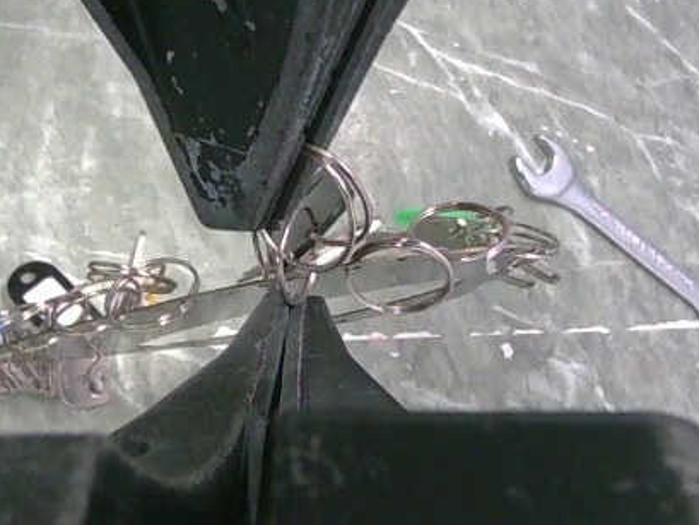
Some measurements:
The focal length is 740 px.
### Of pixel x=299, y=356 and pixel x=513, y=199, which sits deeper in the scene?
pixel x=513, y=199

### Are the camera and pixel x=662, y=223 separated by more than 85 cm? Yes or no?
no

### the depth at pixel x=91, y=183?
31.9 cm

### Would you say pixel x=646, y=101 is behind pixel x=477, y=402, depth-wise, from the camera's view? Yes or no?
yes

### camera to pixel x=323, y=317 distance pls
12.8 cm

